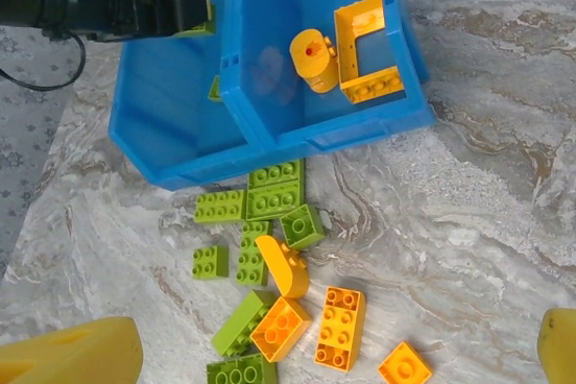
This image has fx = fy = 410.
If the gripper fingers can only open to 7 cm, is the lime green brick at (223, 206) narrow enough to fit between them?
Yes.
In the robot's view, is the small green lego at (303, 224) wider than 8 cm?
No.
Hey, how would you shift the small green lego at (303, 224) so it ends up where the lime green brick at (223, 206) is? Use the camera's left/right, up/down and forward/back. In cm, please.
Left 8.8 cm, up 1.5 cm, forward 4.3 cm.
